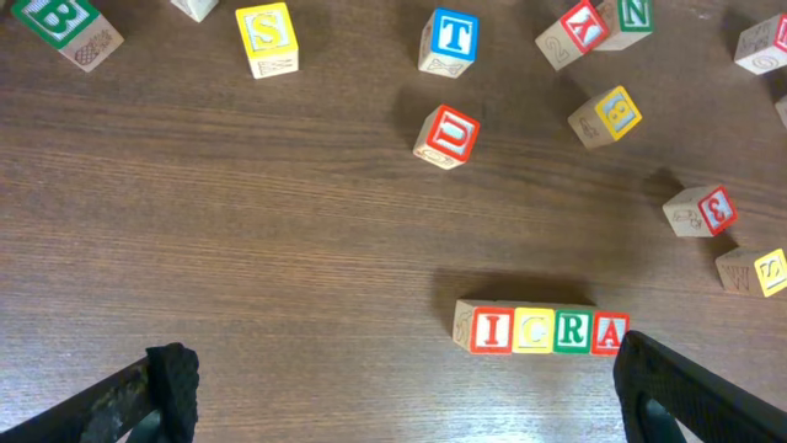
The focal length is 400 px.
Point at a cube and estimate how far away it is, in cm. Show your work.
Location: (263, 20)
Edge pixels: (245, 46), (295, 32)
Span in pixels = √((295 − 245)² + (46 − 32)²) = 52 px
True span ≈ 3.0 cm
Distance from the camera = focal length × true span / span in pixels = 400 × 3.0 / 52 = 23.1 cm
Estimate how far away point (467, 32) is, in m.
0.26
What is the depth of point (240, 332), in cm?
25.6
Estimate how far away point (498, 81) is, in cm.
30.0
